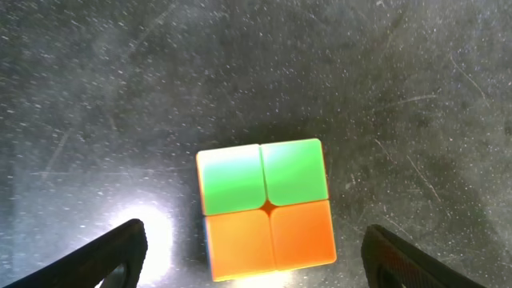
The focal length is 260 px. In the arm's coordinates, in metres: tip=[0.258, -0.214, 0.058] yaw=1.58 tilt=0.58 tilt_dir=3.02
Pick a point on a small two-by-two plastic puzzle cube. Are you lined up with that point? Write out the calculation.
Small two-by-two plastic puzzle cube: at (266, 210)
Where the gripper would land: (255, 225)
Offset right in the image ≈ 0.004 m
Offset up in the image ≈ 0.006 m
Image right, in the arm's axes = (cos(yaw), sin(yaw)) = (cos(1.58), sin(1.58)) = (-0.009, 1.000)
Image up, in the arm's axes = (-sin(yaw), cos(yaw)) = (-1.000, -0.009)
Move = offset right × image right + offset up × image up = 0.004 × (-0.009, 1.000) + 0.006 × (-1.000, -0.009) = (-0.006, 0.004) m
New position = tip + move = (0.258, -0.214) + (-0.006, 0.004) = (0.252, -0.210) m
Distance to move = √((-0.006)² + 0.004²) = 0.007 m
Lined up (within 0.02 m)? 0.007 < 0.02, so yes
